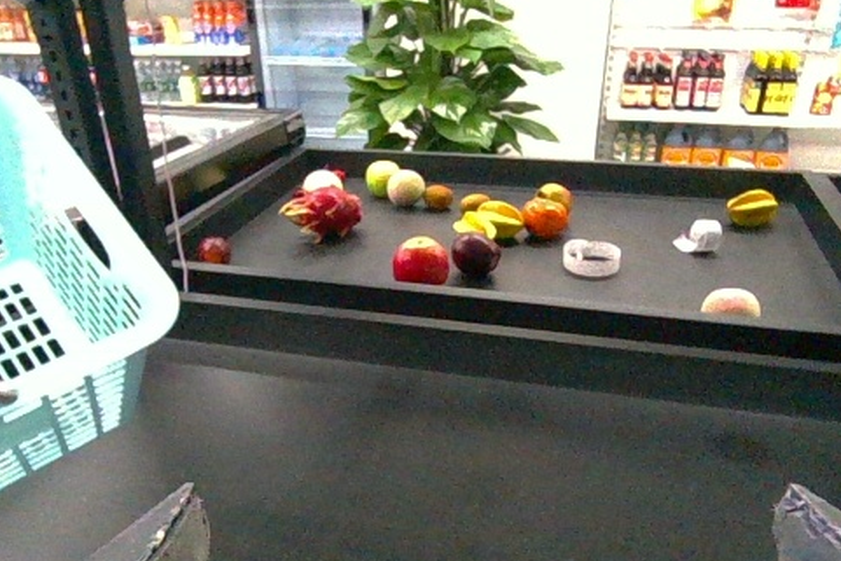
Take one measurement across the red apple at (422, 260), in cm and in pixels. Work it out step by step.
True size ≈ 9.0 cm
Edges: (394, 260), (448, 260)
Size in pixels = 448 - 394 = 54 px
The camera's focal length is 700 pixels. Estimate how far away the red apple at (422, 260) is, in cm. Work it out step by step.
Distance = focal length × true size / size in pixels = 700 × 9.0 / 54 = 116.7 cm
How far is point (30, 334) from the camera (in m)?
0.587
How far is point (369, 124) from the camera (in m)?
2.426
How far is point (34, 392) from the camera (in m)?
0.375
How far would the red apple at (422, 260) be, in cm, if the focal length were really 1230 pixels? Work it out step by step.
Distance = focal length × true size / size in pixels = 1230 × 9.0 / 54 = 205.0 cm
